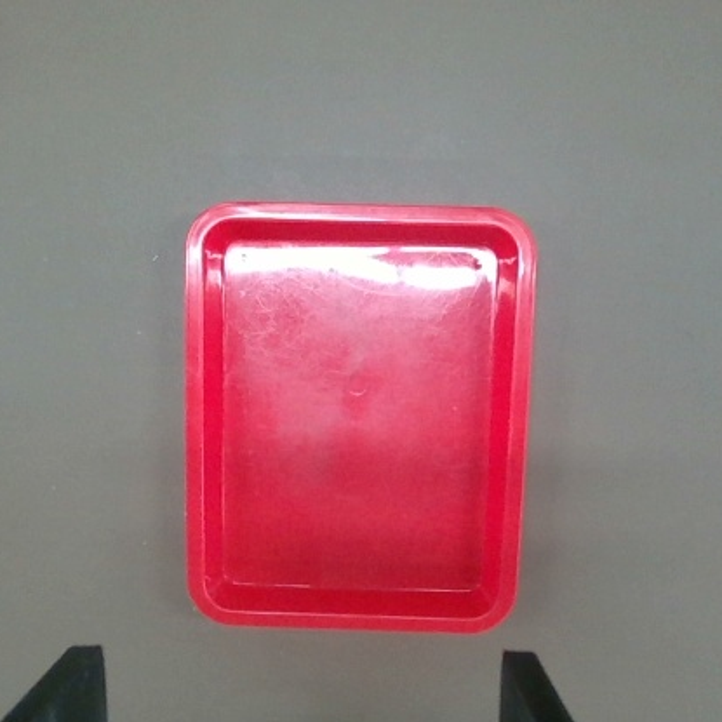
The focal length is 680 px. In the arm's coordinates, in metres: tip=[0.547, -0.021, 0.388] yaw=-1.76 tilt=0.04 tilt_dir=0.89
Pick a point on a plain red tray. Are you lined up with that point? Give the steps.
Plain red tray: at (361, 437)
Spot straight below the gripper: (351, 446)
Gap right in the image ≈ 0.008 m
Gap up in the image ≈ 0.008 m
Image right, in the arm's axes = (cos(yaw), sin(yaw)) = (cos(-1.76), sin(-1.76)) = (-0.188, -0.982)
Image up, in the arm's axes = (-sin(yaw), cos(yaw)) = (0.982, -0.188)
Move = gap right * image right + gap up * image up = 0.008 * (-0.188, -0.982) + 0.008 * (0.982, -0.188) = (0.006, -0.009) m
Goal = tip + move = (0.547, -0.021) + (0.006, -0.009) = (0.553, -0.030) m
Length of the move = sqrt(0.006^2 + (-0.009)^2) = 0.011 m
Lined up (within 0.02 m)? 0.011 < 0.02, so yes
